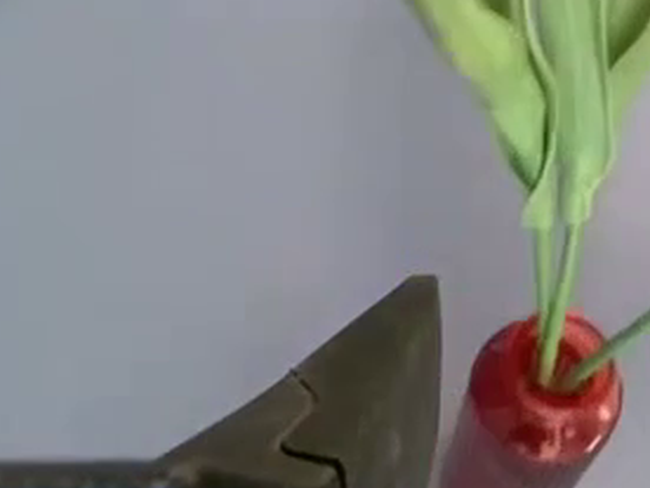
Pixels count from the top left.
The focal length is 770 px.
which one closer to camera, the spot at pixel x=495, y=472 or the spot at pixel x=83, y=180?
the spot at pixel x=495, y=472

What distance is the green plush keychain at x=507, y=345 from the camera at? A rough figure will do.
This photo doesn't show any green plush keychain.

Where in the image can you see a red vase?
x=524, y=423

